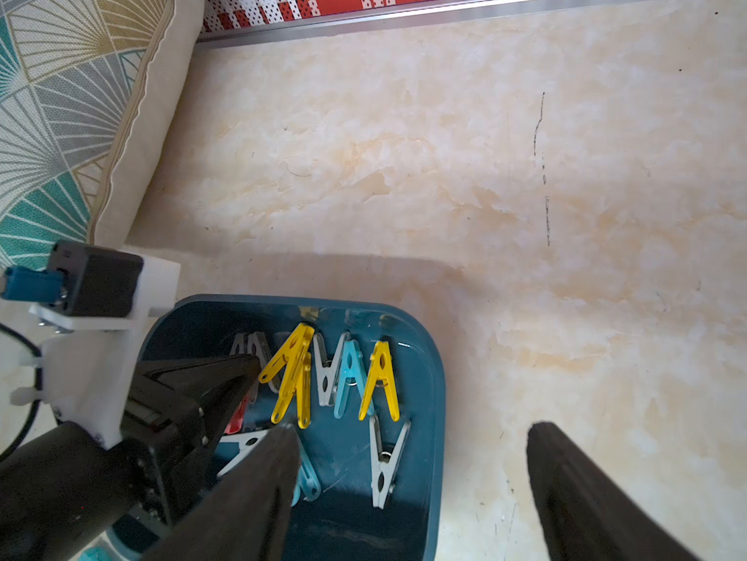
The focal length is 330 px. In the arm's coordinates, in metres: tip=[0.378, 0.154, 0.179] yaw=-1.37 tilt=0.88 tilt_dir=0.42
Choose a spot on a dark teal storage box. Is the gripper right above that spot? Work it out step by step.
Dark teal storage box: at (339, 529)
Where the gripper would land: (462, 427)
Error right in the picture ≈ -0.093 m
Error up in the picture ≈ -0.065 m
Picture right, in the arm's axes = (cos(yaw), sin(yaw)) = (cos(-1.37), sin(-1.37)) = (0.199, -0.980)
Picture up, in the arm's axes = (-sin(yaw), cos(yaw)) = (0.980, 0.199)
Move = error right × picture right + error up × picture up = -0.093 × (0.199, -0.980) + (-0.065) × (0.980, 0.199) = (-0.082, 0.078) m
Goal = tip + move = (0.378, 0.154) + (-0.082, 0.078) = (0.296, 0.232) m
Length of the move = √((-0.082)² + 0.078²) = 0.113 m
Lined up (within 0.02 m)? 0.113 ≥ 0.02, so no
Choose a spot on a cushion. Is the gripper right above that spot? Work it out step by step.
Cushion: at (65, 59)
Where the gripper would land: (462, 427)
Error right in the picture ≈ -0.321 m
Error up in the picture ≈ 0.276 m
Picture right, in the arm's axes = (cos(yaw), sin(yaw)) = (cos(-1.37), sin(-1.37)) = (0.199, -0.980)
Picture up, in the arm's axes = (-sin(yaw), cos(yaw)) = (0.980, 0.199)
Move = error right × picture right + error up × picture up = -0.321 × (0.199, -0.980) + 0.276 × (0.980, 0.199) = (0.207, 0.370) m
Goal = tip + move = (0.378, 0.154) + (0.207, 0.370) = (0.585, 0.524) m
Length of the move = √(0.207² + 0.370²) = 0.424 m
Lined up (within 0.02 m)? 0.424 ≥ 0.02, so no
